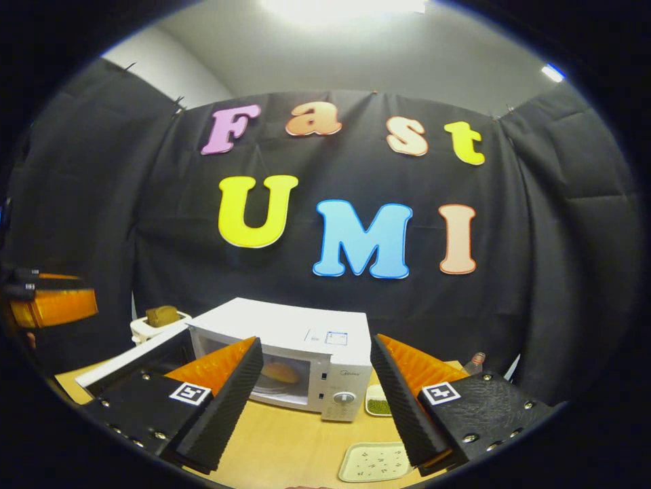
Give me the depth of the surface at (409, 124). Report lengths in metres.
Approximately 0.782 m
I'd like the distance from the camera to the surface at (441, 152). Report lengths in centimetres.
Approximately 75.7 cm
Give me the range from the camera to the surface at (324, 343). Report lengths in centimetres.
Approximately 38.6 cm
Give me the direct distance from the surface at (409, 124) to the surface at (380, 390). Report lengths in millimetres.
Approximately 1139 mm
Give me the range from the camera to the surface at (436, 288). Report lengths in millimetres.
Approximately 719 mm
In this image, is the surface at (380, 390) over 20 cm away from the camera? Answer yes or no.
Yes
